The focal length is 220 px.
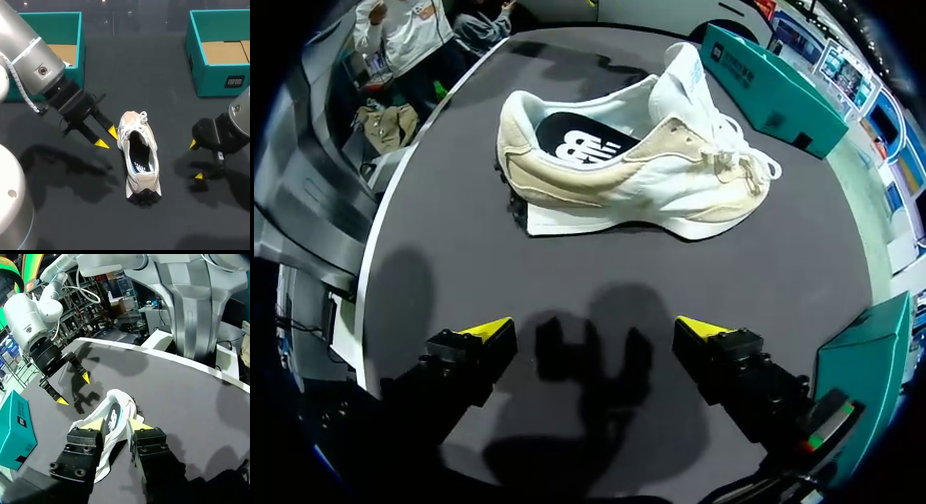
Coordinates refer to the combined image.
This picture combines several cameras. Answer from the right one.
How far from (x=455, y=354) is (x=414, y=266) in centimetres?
20.4

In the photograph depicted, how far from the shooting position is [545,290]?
0.190 m

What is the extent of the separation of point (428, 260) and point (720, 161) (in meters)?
0.297

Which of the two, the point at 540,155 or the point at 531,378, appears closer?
the point at 540,155

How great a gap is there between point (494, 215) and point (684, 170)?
0.611 feet

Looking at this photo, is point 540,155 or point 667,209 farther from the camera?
point 667,209

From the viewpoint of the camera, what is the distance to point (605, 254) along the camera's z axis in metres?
0.204

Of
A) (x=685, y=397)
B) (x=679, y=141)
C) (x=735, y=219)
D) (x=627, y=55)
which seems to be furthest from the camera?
(x=627, y=55)

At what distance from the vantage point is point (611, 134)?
0.174 meters

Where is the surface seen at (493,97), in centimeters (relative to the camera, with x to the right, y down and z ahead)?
(-18.7, -26.6, 31.6)

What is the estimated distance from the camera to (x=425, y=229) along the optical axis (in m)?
0.210

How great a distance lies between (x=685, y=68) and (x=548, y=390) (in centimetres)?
25.4

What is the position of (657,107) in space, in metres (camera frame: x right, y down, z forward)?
(0.038, -0.080, 0.112)

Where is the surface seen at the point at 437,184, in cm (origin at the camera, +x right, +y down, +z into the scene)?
(-20.9, -7.6, 23.6)

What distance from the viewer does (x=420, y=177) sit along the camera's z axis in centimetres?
24.2

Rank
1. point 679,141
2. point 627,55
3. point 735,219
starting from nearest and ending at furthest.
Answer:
point 679,141
point 735,219
point 627,55

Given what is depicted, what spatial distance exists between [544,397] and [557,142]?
21.0cm

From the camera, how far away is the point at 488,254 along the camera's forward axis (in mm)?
201

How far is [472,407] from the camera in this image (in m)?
0.141

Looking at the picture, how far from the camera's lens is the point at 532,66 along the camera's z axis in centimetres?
36.8

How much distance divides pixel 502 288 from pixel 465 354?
134 millimetres

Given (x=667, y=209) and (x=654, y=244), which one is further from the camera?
(x=654, y=244)

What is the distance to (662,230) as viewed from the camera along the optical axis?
215 mm
